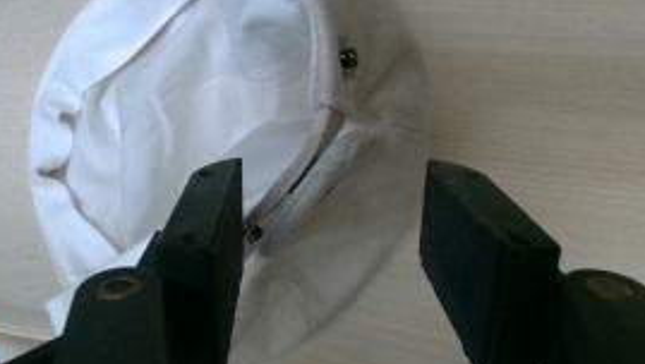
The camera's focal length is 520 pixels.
[INFO] camera depth of the spot at pixel column 605, row 15: 7 inches
[INFO] the spot at pixel column 459, row 278 distance from lens: 3 inches
[INFO] distance from the spot at pixel column 118, row 302 to the spot at pixel column 502, row 326: 2 inches
[INFO] 3D distance between the spot at pixel column 605, row 15 and the spot at pixel column 497, row 252: 6 inches
